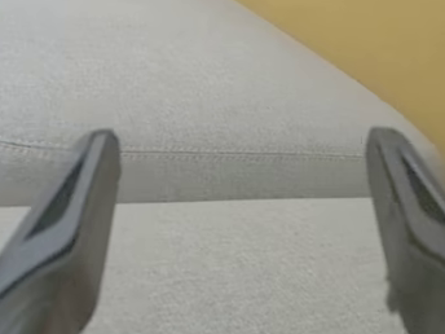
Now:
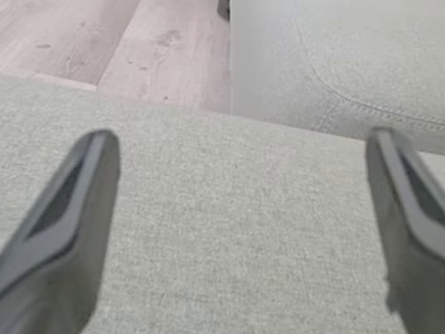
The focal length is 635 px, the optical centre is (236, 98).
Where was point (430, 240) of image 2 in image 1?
on the gripper
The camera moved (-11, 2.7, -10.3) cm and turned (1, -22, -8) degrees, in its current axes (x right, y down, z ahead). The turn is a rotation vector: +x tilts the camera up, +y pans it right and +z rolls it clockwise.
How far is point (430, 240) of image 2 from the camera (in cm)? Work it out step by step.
Match in image 1: it moves with the camera, so can't triangulate
Depth ≈ 7.9 cm
